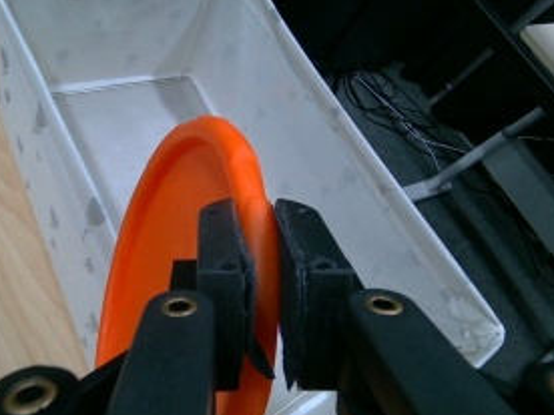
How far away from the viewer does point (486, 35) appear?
3.381 ft

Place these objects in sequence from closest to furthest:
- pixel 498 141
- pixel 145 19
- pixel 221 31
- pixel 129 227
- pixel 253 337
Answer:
pixel 253 337 → pixel 129 227 → pixel 145 19 → pixel 221 31 → pixel 498 141

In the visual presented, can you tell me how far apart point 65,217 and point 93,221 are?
6.6 cm

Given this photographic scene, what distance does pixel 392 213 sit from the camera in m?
0.44

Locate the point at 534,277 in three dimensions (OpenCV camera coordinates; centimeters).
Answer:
(103.7, 28.5, 191.6)

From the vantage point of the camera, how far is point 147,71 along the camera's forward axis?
22.40 inches

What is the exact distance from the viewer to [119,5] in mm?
456

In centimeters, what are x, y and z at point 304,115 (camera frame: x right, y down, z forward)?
(2.8, -10.2, 48.8)

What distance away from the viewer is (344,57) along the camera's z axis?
180.0cm

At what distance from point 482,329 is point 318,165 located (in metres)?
0.22

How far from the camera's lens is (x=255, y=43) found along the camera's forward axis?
1.675ft

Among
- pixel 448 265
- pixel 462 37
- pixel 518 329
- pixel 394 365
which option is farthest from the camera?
pixel 462 37

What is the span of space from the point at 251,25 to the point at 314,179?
0.20 metres

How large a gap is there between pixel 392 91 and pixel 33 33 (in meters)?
1.87

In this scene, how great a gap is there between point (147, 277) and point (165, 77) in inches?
17.57

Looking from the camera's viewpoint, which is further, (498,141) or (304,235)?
(498,141)

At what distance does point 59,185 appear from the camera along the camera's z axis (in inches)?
12.00

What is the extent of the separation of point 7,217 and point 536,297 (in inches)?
77.68

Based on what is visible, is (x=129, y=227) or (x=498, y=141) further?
(x=498, y=141)

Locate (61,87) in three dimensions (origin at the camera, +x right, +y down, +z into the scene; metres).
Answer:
(-0.264, -0.148, 0.504)

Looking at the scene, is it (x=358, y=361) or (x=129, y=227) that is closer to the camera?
(x=358, y=361)

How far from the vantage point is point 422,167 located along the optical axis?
6.290ft

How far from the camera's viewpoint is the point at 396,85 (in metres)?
2.13
